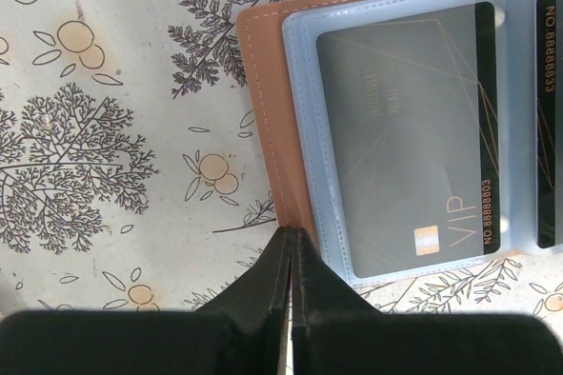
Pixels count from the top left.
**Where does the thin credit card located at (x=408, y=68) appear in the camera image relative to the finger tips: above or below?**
above

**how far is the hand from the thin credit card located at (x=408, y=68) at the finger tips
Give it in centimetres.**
around 6.9 centimeters

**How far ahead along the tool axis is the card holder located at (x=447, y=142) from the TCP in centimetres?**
around 1.4 centimeters

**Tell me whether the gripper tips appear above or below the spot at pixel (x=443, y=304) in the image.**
above

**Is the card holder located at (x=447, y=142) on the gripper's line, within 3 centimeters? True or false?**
false

